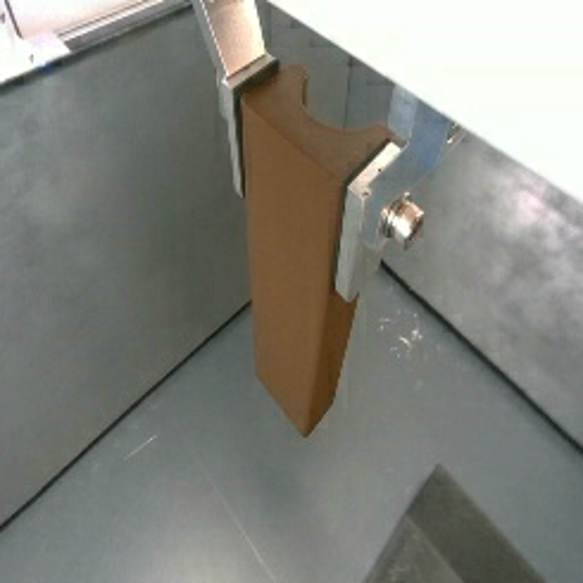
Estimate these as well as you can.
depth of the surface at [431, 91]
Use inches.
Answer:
From the viewpoint of this photo, the surface at [431, 91] is 3.0 in away.
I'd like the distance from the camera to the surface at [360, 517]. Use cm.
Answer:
Looking through the camera, the surface at [360, 517] is about 29.9 cm away.
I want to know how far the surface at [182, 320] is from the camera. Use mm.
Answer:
The distance from the camera to the surface at [182, 320] is 345 mm.
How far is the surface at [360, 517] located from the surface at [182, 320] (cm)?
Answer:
The surface at [360, 517] and the surface at [182, 320] sit about 20.2 cm from each other.
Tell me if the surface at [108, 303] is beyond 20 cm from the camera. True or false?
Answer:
True
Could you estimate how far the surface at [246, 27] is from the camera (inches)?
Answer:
The surface at [246, 27] sits 5.0 in from the camera.
